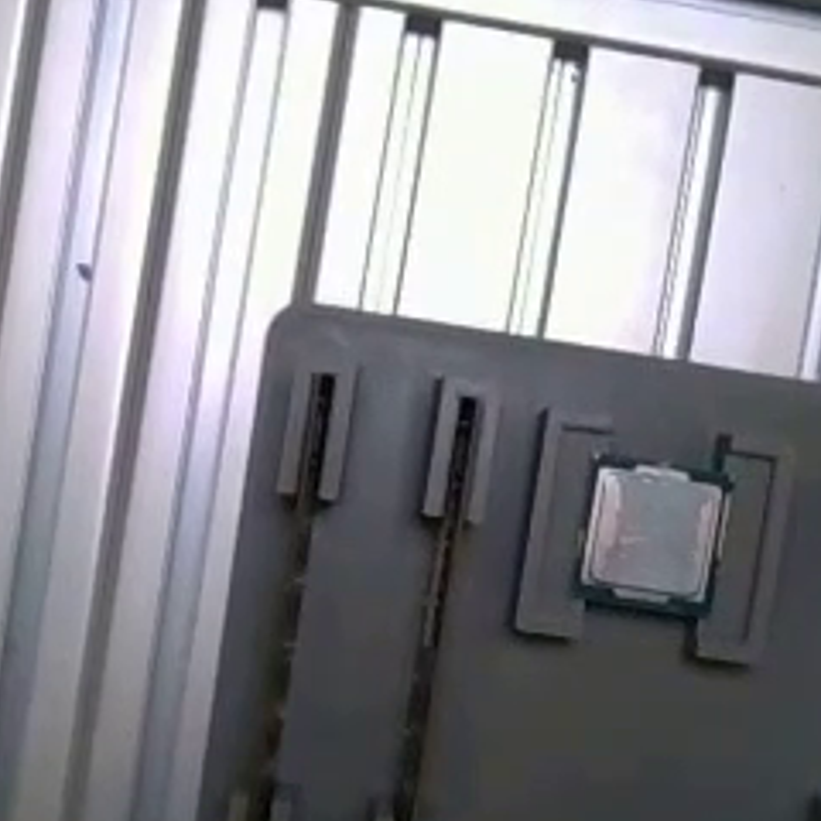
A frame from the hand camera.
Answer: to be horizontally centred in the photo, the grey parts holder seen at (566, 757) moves left.
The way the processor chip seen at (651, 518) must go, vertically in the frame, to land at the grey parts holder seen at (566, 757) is down.
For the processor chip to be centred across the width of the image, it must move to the left.
